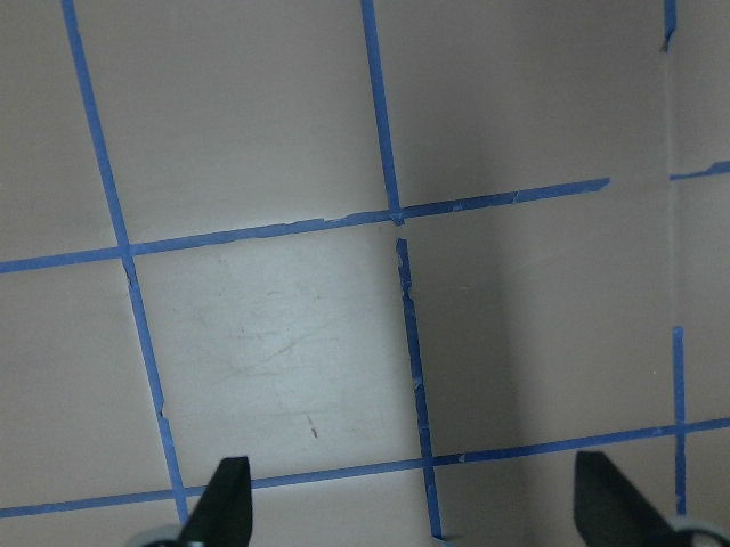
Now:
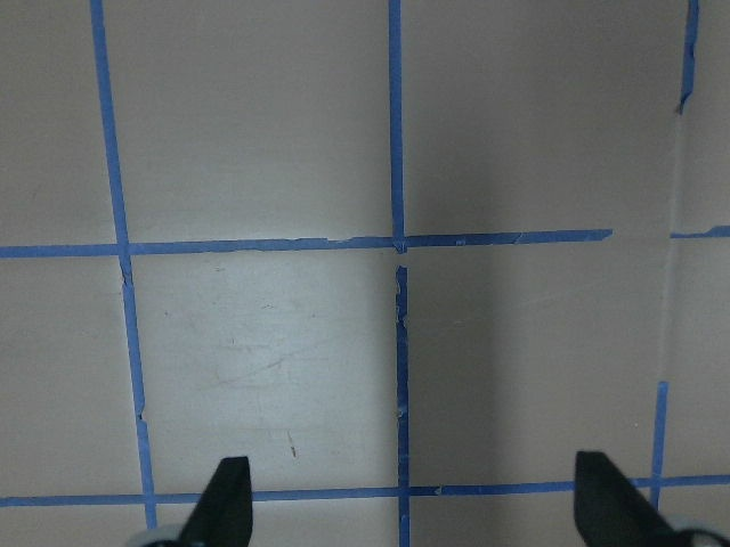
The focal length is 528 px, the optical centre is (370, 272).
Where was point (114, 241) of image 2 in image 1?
[115, 244]
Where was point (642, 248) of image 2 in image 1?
[642, 194]
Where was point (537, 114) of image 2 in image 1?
[521, 69]
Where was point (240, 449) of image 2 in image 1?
[261, 436]
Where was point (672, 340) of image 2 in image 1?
[682, 283]
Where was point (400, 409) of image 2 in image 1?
[416, 381]
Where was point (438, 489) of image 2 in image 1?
[461, 456]
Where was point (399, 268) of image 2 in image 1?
[399, 240]
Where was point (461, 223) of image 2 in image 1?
[456, 189]
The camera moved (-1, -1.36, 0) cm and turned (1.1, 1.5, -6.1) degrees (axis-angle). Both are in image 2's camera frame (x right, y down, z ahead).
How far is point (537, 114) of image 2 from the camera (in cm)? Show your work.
Match in image 1: (521, 69)
Lens distortion: small
With the camera's turn undone = (521, 69) rotated by (-1.1, -1.5, 6.1) degrees = (525, 98)
Parallax in y = 98 - 114 = -16 px
Pixels from centre = 98 - 272 = -174 px
Depth = (focal length · move down - pixels from centre · move ahead) / parallax = (528 · (-1.36) - (-174) · 0) / (-16) = (-718.08 - 0) / (-16) = -718.08 / (-16) = 44.9 cm
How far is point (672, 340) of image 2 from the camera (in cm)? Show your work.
Match in image 1: (682, 283)
Lens distortion: small
With the camera's turn undone = (682, 283) rotated by (-1.1, -1.5, 6.1) degrees = (661, 325)
Parallax in y = 325 - 340 = -15 px
Pixels from centre = 325 - 272 = 53 px
Depth = (focal length · move down - pixels from centre · move ahead) / parallax = (528 · (-1.36) - 53 · 0) / (-15) = (-718.08 - 0) / (-15) = -718.08 / (-15) = 47.9 cm
